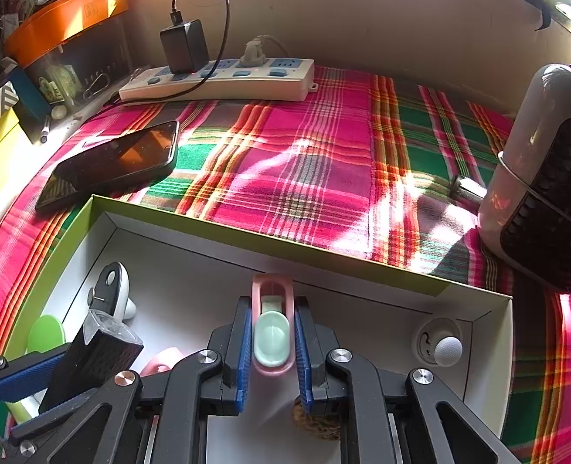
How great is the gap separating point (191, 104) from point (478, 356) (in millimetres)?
337

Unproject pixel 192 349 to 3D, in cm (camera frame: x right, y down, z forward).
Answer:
(-4.6, 5.9, 11.8)

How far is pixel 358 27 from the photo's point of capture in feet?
0.930

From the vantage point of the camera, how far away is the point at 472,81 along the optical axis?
0.885ft

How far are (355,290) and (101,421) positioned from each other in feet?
0.382

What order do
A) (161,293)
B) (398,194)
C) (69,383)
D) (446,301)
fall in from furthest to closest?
(398,194)
(161,293)
(446,301)
(69,383)

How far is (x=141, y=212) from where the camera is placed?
0.131m

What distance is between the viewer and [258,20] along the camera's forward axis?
12.41 inches

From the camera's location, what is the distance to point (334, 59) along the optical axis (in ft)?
1.101

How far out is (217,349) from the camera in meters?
0.082

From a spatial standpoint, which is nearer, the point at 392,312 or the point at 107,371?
the point at 107,371

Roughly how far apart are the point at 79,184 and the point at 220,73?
191 millimetres

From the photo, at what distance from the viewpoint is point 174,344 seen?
0.393ft

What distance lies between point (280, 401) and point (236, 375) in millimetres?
49

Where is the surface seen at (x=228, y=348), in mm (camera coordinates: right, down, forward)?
(-19, 38, 81)

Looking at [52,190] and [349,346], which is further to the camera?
[52,190]

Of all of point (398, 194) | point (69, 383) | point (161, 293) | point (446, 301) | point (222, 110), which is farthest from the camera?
point (222, 110)

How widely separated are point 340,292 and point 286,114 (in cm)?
17.8

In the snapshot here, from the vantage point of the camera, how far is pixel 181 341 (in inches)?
4.74

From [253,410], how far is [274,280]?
6.2 cm

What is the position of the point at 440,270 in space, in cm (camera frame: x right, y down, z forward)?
(9.2, 2.2, 13.8)

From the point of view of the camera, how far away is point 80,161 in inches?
8.18

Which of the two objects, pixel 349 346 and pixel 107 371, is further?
pixel 349 346
